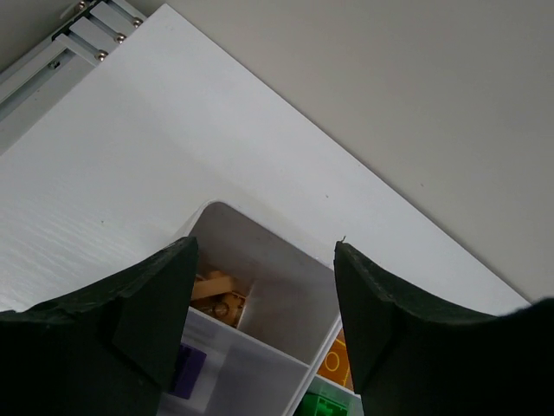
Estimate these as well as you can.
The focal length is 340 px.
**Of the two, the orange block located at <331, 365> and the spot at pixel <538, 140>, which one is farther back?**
The spot at pixel <538, 140> is farther.

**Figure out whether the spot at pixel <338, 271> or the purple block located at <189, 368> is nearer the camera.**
That would be the spot at pixel <338, 271>.

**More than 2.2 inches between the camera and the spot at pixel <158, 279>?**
Yes.

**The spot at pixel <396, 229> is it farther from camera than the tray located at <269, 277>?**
Yes.

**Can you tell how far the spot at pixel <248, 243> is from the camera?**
The depth is 19.0 centimetres.

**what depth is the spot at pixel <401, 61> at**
The depth is 30.9 centimetres.

